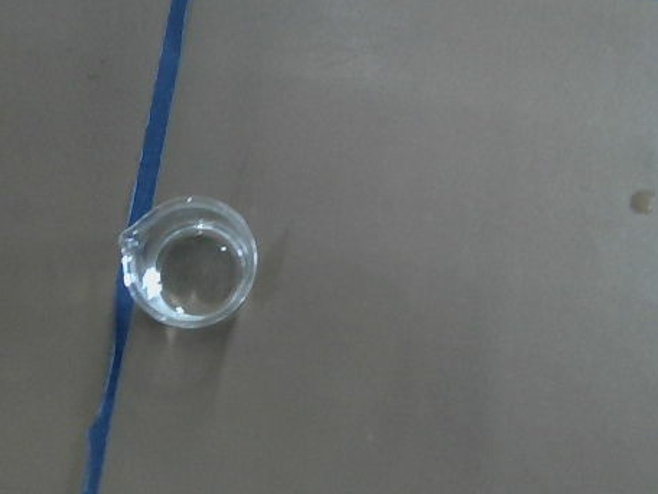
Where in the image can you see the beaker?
(191, 260)

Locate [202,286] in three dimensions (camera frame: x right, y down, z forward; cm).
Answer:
(-5.9, 1.9, 31.0)

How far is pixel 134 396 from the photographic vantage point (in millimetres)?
300

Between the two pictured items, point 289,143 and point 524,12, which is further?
point 524,12

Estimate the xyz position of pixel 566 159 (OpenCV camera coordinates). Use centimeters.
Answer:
(11.9, -4.4, 34.0)

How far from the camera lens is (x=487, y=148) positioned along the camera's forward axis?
1.101 feet

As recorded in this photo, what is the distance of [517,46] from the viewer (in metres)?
0.344

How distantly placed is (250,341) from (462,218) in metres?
0.119

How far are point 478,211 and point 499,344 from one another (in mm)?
65

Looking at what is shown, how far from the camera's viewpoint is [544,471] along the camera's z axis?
0.320 m

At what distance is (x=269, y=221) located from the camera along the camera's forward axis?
0.317 metres

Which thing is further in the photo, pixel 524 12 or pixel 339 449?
pixel 524 12

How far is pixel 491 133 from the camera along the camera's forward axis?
337 millimetres

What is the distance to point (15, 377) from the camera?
29.5 centimetres

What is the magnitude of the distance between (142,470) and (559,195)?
0.779 feet

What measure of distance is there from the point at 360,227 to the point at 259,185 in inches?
2.07

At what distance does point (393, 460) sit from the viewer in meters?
0.312

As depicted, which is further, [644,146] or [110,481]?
[644,146]
